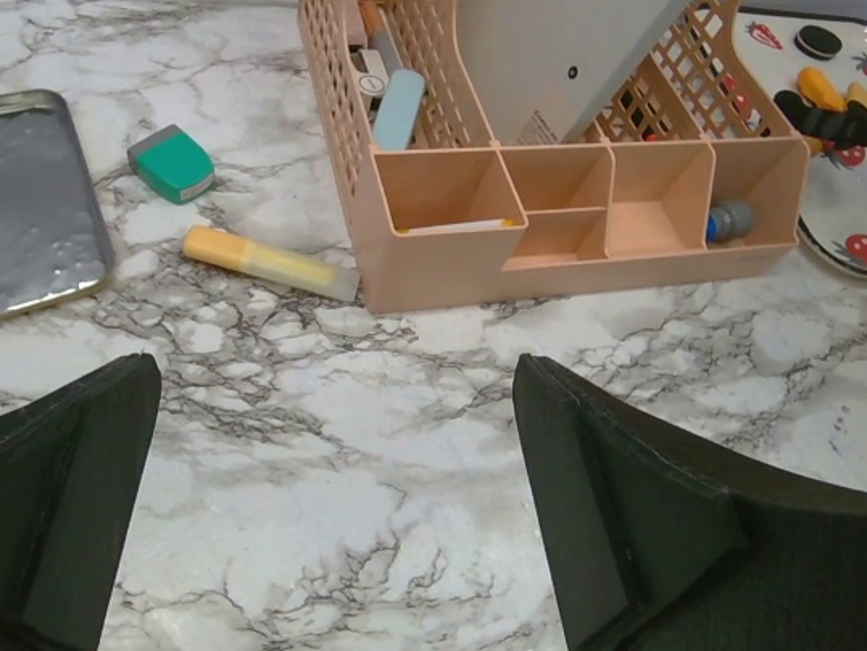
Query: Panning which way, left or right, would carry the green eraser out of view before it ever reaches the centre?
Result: right
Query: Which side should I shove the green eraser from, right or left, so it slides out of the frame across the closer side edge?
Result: right
